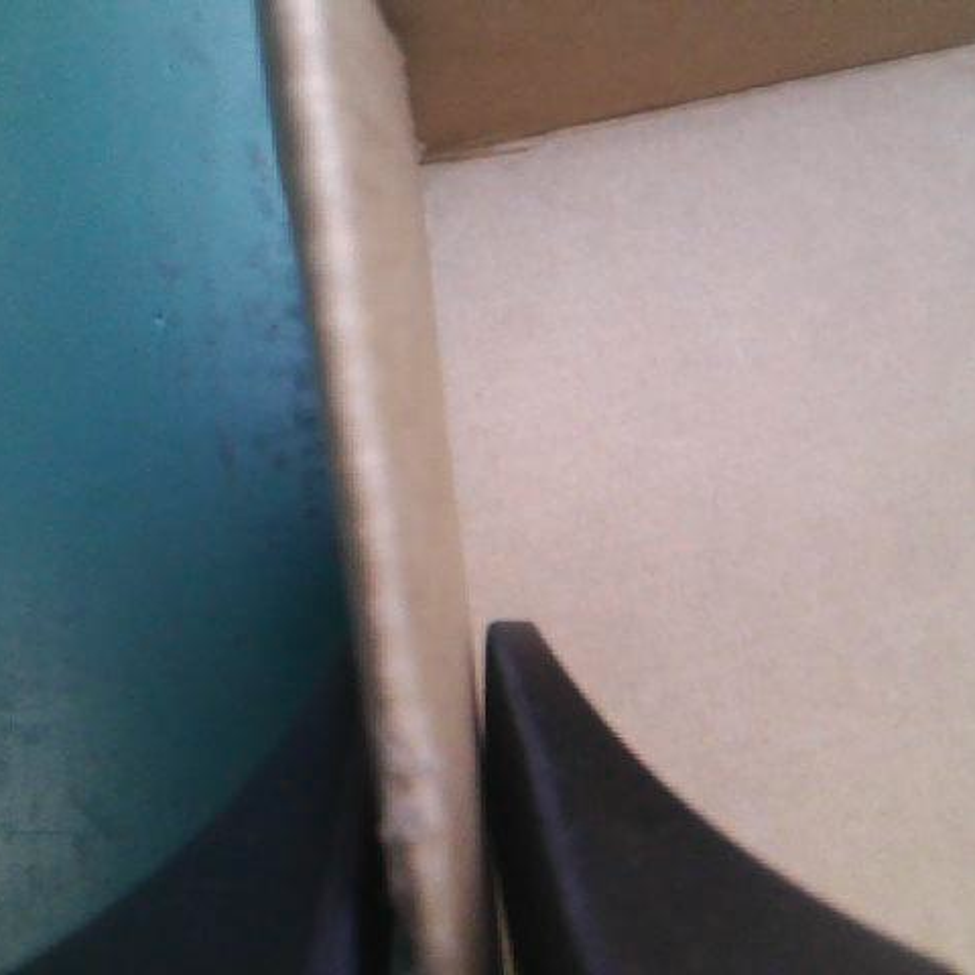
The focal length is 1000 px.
Q: to point at the box seen at x=748, y=350 how must the gripper move in left right and up down
Give it in m. Just the number. Count right and up as positive.
A: [0.055, 0.023]
Q: Tell me whether the jaws would still fall short of the box seen at x=748, y=350 once pushed 0.2 metres along their axis. Yes or no?
A: no
